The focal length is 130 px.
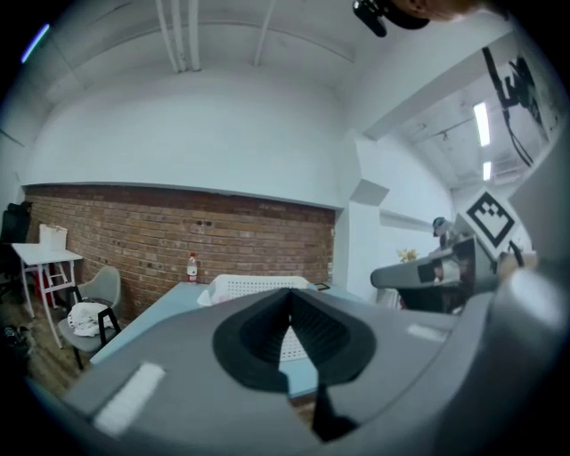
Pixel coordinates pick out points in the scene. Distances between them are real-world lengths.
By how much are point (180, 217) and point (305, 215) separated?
0.98 meters

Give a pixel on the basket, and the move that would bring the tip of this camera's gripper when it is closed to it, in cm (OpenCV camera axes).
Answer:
(254, 286), offset (-14.2, 21.4, 41.4)

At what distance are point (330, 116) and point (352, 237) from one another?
133.0cm

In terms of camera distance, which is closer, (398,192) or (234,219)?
(234,219)

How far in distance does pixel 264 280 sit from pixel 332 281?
85.0 cm

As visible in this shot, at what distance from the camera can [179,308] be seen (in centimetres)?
48.3

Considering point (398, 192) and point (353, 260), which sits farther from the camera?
point (398, 192)

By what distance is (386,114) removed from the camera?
784mm

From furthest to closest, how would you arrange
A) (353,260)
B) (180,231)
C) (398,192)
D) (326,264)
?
(398,192)
(326,264)
(353,260)
(180,231)

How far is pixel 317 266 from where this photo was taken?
3.688 ft

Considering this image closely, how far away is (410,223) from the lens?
1.73 m

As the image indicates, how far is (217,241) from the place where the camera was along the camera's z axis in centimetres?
90.1

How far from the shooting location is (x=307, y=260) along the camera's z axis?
110.1 cm

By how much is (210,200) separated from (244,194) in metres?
0.27

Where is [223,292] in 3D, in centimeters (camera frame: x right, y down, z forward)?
(-25.3, 28.1, 47.4)

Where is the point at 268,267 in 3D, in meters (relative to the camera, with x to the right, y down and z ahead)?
(-0.136, 0.346, 0.996)

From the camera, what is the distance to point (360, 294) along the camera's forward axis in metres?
1.00

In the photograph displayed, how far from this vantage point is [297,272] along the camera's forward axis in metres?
1.06
